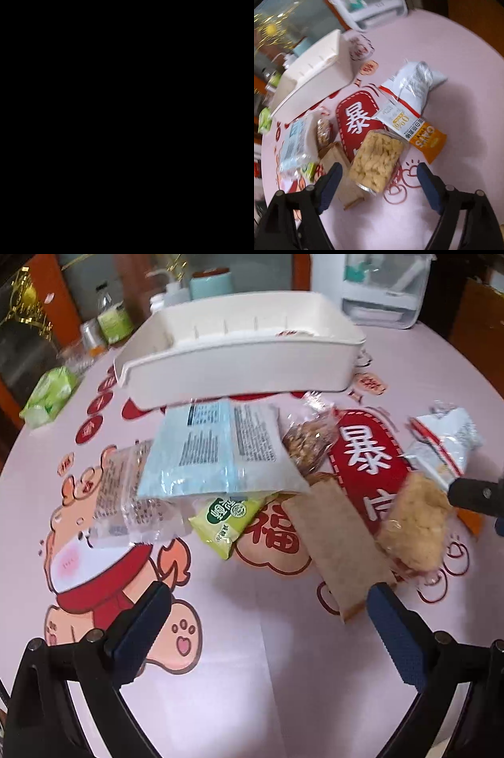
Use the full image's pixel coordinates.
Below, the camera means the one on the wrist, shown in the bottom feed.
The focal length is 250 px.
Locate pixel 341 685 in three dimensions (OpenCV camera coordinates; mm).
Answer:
(70, 144, 148)

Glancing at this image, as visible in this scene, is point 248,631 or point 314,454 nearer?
point 248,631

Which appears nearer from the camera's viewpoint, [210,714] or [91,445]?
[210,714]

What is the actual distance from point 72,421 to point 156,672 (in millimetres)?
425

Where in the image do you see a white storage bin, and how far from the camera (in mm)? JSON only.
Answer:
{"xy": [244, 345], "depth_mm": 226}

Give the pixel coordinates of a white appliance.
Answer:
(372, 282)

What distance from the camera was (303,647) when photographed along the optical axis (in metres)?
0.168

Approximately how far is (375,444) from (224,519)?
0.188m

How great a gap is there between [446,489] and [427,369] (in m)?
0.317

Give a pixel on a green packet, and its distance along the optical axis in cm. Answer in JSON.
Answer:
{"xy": [227, 520], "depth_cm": 20.4}

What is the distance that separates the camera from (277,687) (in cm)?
15.4

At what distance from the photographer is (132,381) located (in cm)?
25.3

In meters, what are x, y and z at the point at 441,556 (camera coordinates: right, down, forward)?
(0.158, 0.041, 0.159)

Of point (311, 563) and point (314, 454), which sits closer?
point (311, 563)

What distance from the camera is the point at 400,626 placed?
71 mm

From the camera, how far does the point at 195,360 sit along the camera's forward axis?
23.9 cm

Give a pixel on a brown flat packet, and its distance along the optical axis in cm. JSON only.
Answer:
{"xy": [340, 541], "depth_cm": 19.0}

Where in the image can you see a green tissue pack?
(50,393)

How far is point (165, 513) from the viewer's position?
0.656ft

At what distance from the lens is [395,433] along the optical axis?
255 mm

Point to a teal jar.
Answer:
(211, 284)

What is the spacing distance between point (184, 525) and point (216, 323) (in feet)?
1.353

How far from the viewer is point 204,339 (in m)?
0.401
